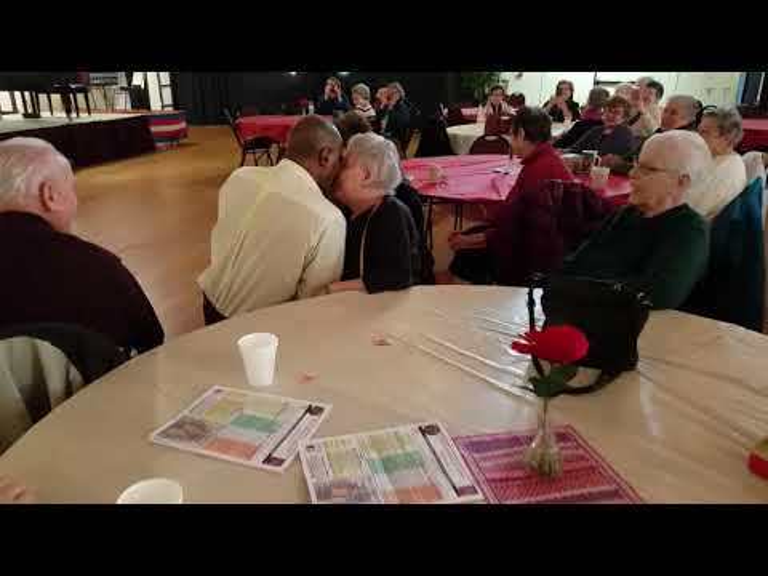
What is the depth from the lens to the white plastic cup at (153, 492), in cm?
89.1
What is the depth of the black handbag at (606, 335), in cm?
133.7
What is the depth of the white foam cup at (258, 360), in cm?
128.8
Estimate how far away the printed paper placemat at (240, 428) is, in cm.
114.6
